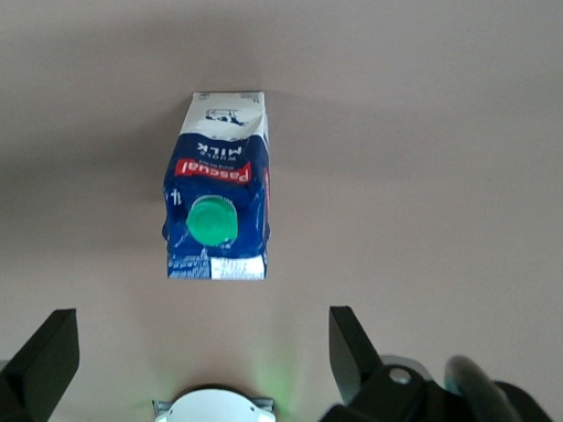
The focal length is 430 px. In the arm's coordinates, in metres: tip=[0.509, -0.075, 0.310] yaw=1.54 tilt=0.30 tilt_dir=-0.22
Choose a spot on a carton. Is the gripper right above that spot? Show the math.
Carton: pixel (217, 202)
Where the gripper would land: (231, 120)
Error right in the picture ~ -0.004 m
Error up in the picture ~ -0.018 m
Picture right, in the arm's axes = (cos(yaw), sin(yaw)) = (cos(1.54), sin(1.54)) = (0.031, 1.000)
Picture up, in the arm's axes = (-sin(yaw), cos(yaw)) = (-1.000, 0.031)
Move = error right * picture right + error up * picture up = -0.004 * (0.031, 1.000) + (-0.018) * (-1.000, 0.031) = (0.018, -0.005) m
Goal = tip + move = (0.509, -0.075) + (0.018, -0.005) = (0.527, -0.080) m
Distance to move = sqrt(0.018**2 + (-0.005)**2) = 0.019 m
Lined up (within 0.02 m)? 0.019 < 0.02, so yes
